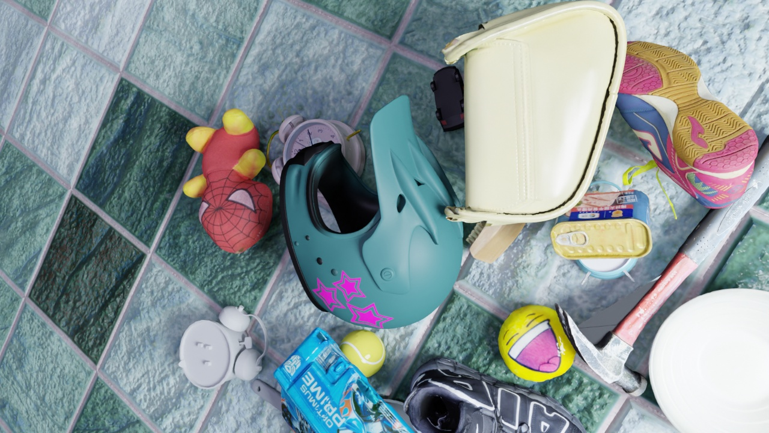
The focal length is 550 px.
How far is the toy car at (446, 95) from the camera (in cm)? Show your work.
Endpoints: (443, 67), (455, 130)
Actual span: about 8.6 cm
Apparent span = sqrt((455 - 443)^2 + (130 - 67)^2) = 64 px
Depth = focal length * actual span / apparent span = 550 * 8.6 / 64 = 73.9 cm
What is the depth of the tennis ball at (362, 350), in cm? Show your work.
Endpoints: (346, 334), (380, 368)
Actual span: about 6.6 cm
Apparent span = sqrt((380 - 346)^2 + (368 - 334)^2) = 48 px
Depth = focal length * actual span / apparent span = 550 * 6.6 / 48 = 75.6 cm
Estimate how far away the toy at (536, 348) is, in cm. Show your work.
Endpoints: (516, 309), (551, 379)
Actual span: about 9.6 cm
Apparent span = sqrt((551 - 516)^2 + (379 - 309)^2) = 78 px
Depth = focal length * actual span / apparent span = 550 * 9.6 / 78 = 67.7 cm
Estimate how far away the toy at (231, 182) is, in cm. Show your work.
Endpoints: (203, 126), (243, 252)
Actual span: about 20.5 cm
Apparent span = sqrt((243 - 203)^2 + (252 - 126)^2) = 132 px
Depth = focal length * actual span / apparent span = 550 * 20.5 / 132 = 85.4 cm
